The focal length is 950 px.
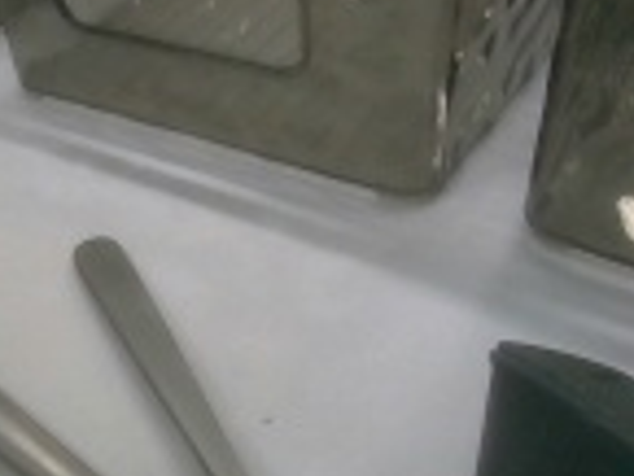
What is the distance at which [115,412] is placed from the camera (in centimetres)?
21.3

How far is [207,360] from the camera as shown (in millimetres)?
226

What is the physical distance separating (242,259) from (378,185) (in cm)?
4.2

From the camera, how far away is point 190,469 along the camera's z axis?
202 millimetres

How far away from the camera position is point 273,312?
0.24 m

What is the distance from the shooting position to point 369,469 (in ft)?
0.66

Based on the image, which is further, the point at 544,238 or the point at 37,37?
the point at 37,37

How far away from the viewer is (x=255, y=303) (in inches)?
9.44

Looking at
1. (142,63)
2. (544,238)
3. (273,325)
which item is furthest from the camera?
(142,63)

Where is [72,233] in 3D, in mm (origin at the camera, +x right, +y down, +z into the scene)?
(-68, -2, 262)

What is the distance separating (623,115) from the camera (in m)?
0.22

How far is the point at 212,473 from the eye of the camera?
19.9cm

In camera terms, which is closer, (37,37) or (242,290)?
(242,290)

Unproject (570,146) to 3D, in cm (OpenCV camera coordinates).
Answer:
(5.3, -1.9, 23.1)

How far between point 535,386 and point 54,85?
24.6cm

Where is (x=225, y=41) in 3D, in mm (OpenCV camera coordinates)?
(-25, -52, 262)

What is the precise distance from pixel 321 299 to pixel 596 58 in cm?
7.8

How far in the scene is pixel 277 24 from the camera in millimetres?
251

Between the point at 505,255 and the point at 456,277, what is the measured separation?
0.01 metres

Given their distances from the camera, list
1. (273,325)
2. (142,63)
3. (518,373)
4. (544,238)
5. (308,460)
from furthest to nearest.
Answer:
(142,63) > (544,238) > (273,325) > (308,460) > (518,373)

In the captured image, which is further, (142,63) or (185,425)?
(142,63)

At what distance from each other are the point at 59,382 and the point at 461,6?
0.13 meters

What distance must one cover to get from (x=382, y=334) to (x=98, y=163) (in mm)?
107
